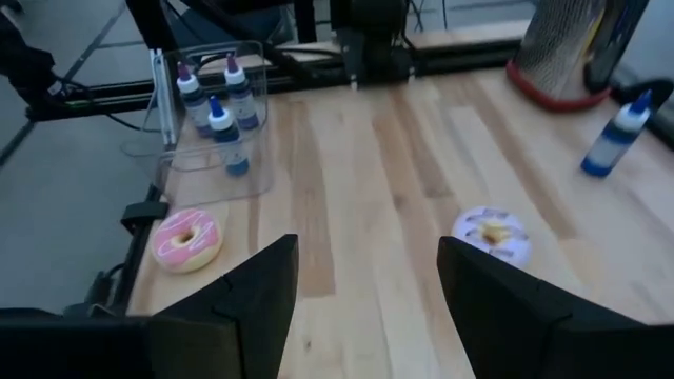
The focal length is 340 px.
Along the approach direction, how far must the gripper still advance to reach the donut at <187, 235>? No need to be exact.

27cm

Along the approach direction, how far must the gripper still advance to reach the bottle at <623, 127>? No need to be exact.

31cm

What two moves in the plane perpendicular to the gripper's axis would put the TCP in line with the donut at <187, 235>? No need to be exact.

left by 19cm, down by 14cm

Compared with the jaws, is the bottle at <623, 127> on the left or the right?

right

